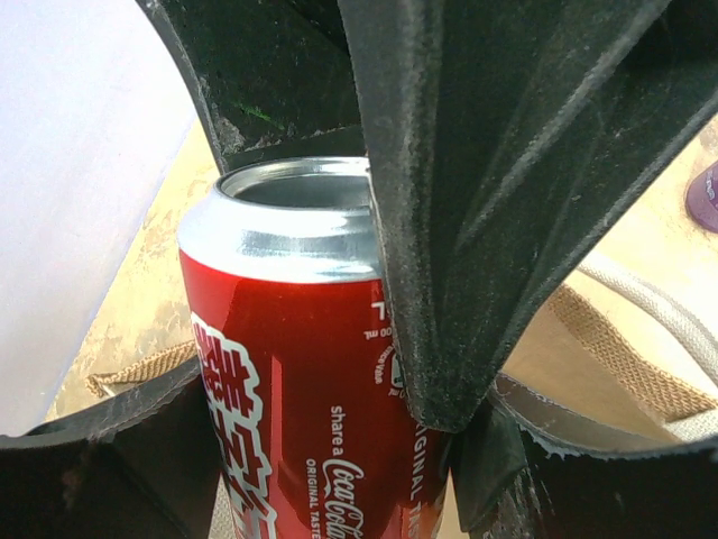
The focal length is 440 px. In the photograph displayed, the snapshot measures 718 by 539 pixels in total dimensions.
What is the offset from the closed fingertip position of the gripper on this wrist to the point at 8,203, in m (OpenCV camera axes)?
(-0.320, -0.089, 0.249)

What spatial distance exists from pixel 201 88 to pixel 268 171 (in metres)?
0.030

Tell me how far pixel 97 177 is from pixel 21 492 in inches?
19.68

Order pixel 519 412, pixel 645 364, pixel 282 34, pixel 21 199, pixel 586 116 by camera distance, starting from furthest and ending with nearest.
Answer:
1. pixel 21 199
2. pixel 645 364
3. pixel 282 34
4. pixel 519 412
5. pixel 586 116

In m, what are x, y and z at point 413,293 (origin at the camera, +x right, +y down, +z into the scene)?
(0.007, 0.003, 0.064)

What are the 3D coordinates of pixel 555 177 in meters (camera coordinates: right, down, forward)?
(0.029, -0.014, 0.065)

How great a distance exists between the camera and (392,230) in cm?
6.1

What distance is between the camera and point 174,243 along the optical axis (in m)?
0.518

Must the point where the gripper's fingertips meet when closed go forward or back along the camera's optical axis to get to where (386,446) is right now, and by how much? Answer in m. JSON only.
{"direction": "back", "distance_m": 0.061}

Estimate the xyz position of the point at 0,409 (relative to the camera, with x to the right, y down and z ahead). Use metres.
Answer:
(-0.387, 0.145, 0.459)

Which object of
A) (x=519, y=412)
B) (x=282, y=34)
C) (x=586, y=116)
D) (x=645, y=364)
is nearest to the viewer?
(x=586, y=116)

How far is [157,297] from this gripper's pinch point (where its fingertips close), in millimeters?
428

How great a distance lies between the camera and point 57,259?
45.8cm

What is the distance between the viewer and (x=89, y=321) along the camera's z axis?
51.6 centimetres

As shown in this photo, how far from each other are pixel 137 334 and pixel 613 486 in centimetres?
54.2

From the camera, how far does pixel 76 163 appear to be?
44.0cm

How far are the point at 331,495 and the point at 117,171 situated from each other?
50.2cm

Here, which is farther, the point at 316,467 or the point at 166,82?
the point at 166,82

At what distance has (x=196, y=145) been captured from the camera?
0.541 m

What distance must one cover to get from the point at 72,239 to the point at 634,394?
520 mm

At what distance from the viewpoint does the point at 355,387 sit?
3.15 inches

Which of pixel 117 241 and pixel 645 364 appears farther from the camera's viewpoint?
pixel 117 241

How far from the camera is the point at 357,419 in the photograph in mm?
83

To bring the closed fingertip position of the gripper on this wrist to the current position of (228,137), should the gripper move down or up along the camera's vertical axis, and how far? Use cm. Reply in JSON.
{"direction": "up", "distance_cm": 6.2}

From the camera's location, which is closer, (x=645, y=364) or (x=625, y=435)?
(x=625, y=435)

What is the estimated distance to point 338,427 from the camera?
0.275 feet

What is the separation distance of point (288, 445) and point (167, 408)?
0.083 feet
